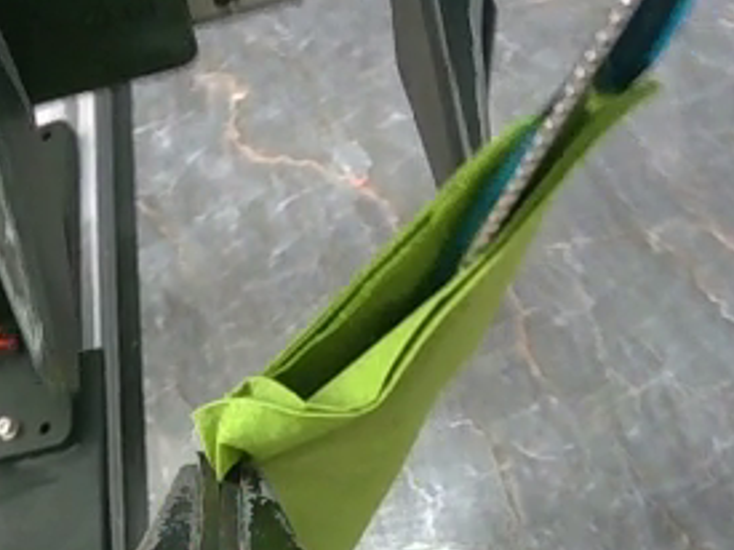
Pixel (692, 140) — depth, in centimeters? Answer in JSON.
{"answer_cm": 47.7}
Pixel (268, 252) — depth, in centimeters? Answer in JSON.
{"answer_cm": 51.5}
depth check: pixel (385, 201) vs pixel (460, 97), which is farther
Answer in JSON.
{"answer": "pixel (385, 201)"}
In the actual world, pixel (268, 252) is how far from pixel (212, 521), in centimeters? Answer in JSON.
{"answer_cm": 39.8}
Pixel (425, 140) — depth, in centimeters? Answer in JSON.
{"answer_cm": 21.1}
